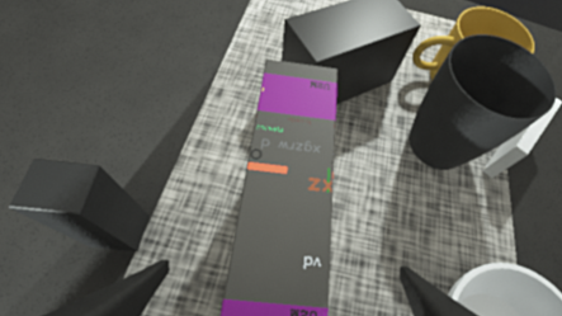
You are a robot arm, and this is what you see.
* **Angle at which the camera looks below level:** 63 degrees
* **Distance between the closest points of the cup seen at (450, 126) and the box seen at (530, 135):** 13 millimeters
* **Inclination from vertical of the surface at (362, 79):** 0 degrees
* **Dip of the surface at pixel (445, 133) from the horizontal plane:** 85 degrees
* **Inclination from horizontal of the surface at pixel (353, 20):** 0 degrees
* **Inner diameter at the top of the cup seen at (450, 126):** 89 millimeters
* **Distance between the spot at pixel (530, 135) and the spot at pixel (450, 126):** 102 millimeters
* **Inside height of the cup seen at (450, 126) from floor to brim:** 111 millimeters
